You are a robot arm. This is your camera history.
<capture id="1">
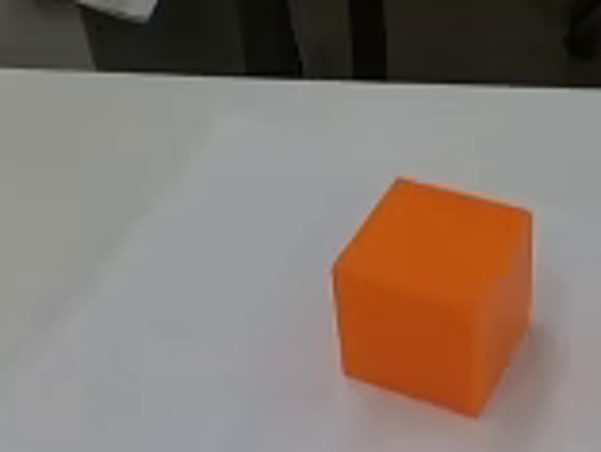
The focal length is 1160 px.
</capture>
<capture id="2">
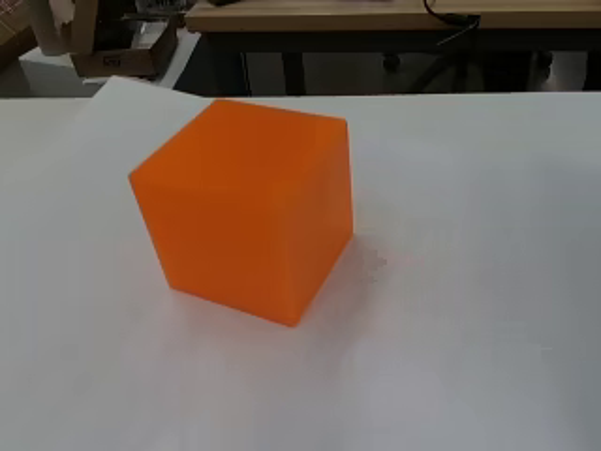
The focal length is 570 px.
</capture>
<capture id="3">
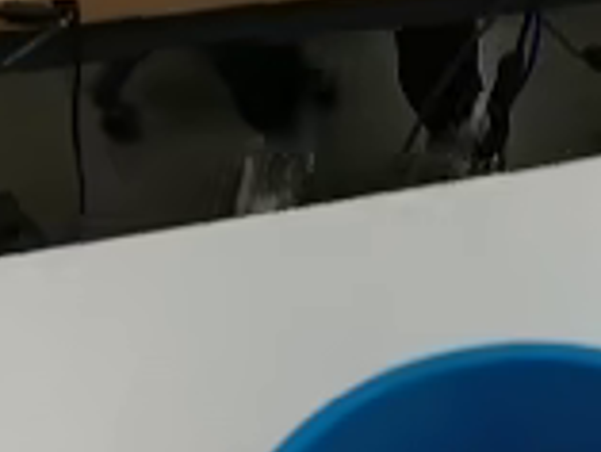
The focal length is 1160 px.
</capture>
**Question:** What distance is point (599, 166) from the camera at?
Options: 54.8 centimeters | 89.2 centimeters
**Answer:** 54.8 centimeters

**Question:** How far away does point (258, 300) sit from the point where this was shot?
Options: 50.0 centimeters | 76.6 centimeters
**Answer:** 50.0 centimeters

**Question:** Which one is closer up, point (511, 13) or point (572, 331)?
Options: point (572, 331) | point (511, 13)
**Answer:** point (572, 331)

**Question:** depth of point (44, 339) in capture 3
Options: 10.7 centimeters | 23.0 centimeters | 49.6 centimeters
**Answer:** 49.6 centimeters

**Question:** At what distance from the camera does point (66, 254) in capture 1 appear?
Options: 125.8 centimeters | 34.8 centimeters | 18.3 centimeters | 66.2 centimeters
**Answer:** 66.2 centimeters

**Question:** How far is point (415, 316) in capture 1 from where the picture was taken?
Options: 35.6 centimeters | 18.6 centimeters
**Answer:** 35.6 centimeters

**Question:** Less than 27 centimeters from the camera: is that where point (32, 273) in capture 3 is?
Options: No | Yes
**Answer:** No

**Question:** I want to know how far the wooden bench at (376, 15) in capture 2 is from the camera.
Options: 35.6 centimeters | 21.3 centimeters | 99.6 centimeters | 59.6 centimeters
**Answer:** 99.6 centimeters

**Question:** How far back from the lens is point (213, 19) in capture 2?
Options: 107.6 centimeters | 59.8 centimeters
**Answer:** 107.6 centimeters

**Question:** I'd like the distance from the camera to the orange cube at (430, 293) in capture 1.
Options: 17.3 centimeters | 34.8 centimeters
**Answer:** 34.8 centimeters

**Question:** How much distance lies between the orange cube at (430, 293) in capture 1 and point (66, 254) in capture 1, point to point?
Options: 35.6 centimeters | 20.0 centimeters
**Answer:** 35.6 centimeters

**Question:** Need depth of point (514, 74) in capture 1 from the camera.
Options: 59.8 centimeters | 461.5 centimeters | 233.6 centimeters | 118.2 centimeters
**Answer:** 233.6 centimeters

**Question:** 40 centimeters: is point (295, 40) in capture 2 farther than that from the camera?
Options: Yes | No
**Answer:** Yes

